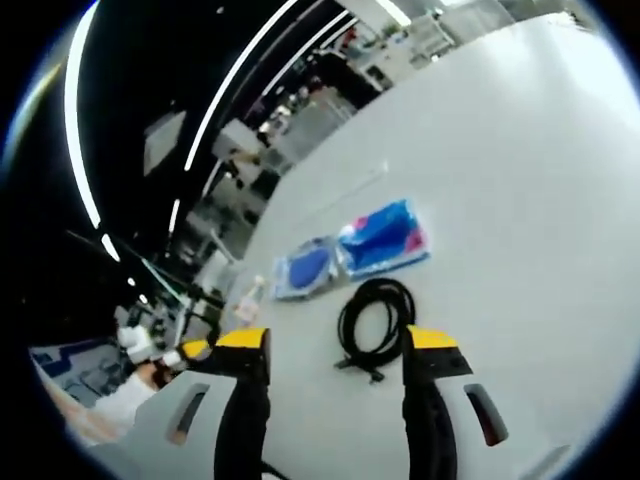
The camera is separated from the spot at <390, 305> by 23.0 centimetres.
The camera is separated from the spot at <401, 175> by 35.9 centimetres.
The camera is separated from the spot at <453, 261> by 20.3 centimetres.
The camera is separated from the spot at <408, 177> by 34.2 centimetres.
